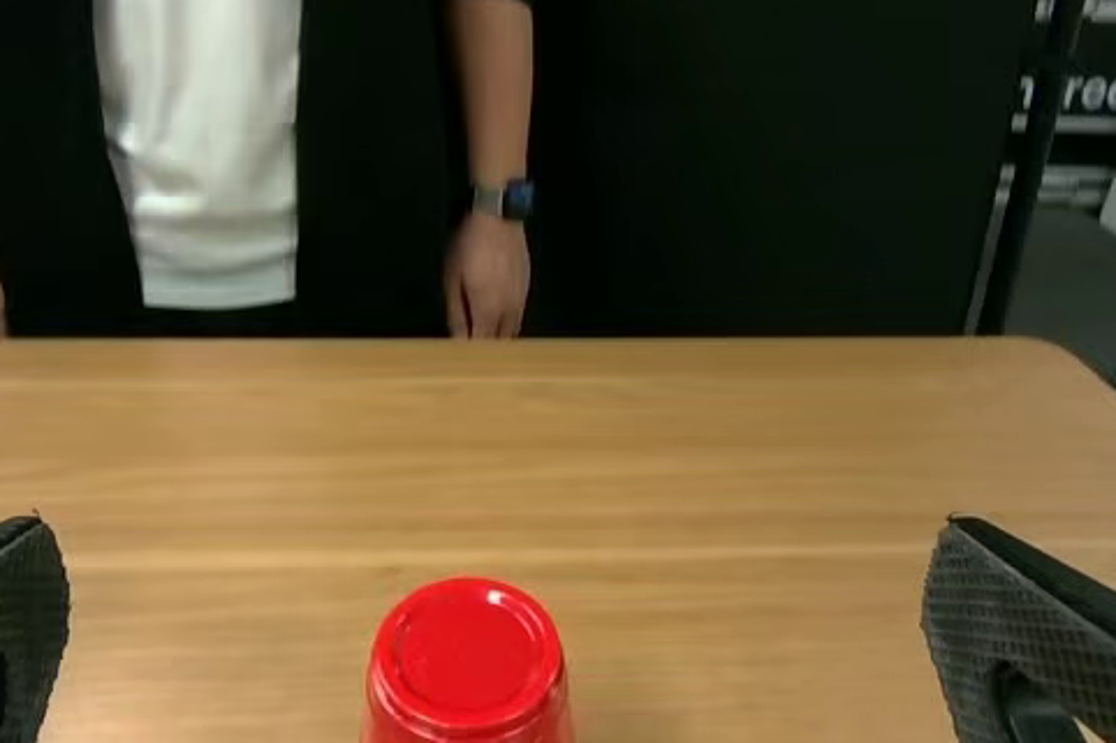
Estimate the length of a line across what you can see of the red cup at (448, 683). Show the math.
Actual size: about 6.2 cm
Endpoints: (369, 683), (566, 683)
Apparent size = 566 - 369 = 197 px
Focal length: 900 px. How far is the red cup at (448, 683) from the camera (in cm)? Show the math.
Depth = focal length * actual size / apparent size = 900 * 6.2 / 197 = 28.3 cm
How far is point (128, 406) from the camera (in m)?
0.615
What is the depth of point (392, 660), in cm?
28.6
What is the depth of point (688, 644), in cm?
43.3
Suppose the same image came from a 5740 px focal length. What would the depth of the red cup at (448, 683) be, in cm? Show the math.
Depth = focal length * actual size / apparent size = 5740 * 6.2 / 197 = 180.6 cm
